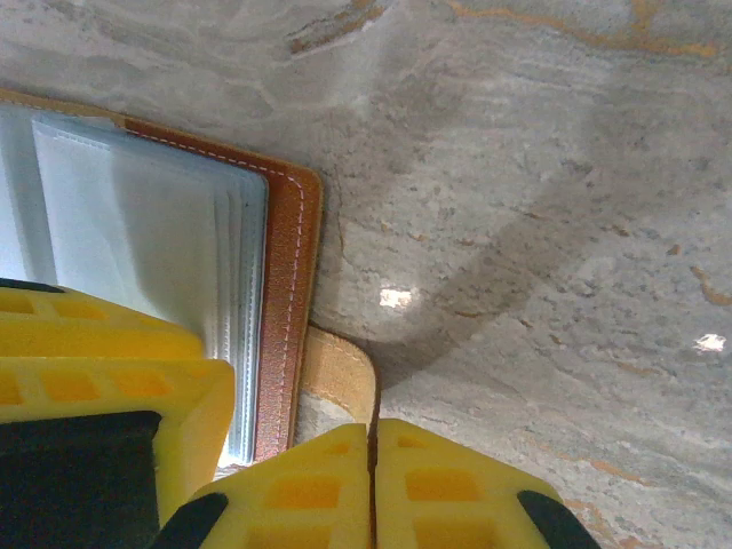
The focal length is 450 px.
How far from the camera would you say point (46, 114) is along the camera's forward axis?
11.4 cm

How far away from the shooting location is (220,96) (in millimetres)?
104

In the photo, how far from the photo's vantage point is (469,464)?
0.233 feet

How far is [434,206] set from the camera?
9.5 cm

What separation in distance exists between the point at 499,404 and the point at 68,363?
90mm

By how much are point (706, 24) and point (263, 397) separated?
12.5 cm

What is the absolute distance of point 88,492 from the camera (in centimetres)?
6.4

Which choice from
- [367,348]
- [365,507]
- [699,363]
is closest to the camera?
[365,507]

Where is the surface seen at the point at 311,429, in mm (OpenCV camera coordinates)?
(-17, 46, 132)

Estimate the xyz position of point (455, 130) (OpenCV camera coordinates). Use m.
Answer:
(0.017, -0.028, 0.087)

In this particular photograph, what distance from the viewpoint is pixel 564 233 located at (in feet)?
0.28

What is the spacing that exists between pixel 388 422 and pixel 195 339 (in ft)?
0.19

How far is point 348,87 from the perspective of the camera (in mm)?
92

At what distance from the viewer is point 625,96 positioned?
0.246 ft

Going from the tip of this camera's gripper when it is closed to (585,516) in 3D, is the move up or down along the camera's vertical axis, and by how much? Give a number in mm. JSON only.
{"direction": "down", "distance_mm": 24}

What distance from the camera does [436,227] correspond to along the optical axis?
96mm

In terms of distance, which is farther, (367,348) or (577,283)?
(367,348)

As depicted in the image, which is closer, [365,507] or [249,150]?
[365,507]

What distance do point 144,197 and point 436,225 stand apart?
0.232 feet

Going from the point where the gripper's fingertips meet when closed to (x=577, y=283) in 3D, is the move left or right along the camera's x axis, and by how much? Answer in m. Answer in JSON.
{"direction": "right", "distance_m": 0.041}

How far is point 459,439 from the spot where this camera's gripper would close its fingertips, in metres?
0.03

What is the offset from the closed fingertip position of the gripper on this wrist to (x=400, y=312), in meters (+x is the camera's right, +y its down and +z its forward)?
(0.007, -0.026, 0.014)

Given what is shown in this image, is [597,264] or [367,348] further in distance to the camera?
[367,348]

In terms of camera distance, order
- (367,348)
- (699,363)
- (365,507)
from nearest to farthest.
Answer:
(365,507)
(699,363)
(367,348)

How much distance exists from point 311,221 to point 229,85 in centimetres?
3.6

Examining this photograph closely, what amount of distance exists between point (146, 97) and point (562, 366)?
11.8cm

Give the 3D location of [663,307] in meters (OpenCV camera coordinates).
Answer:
(0.057, 0.006, 0.085)
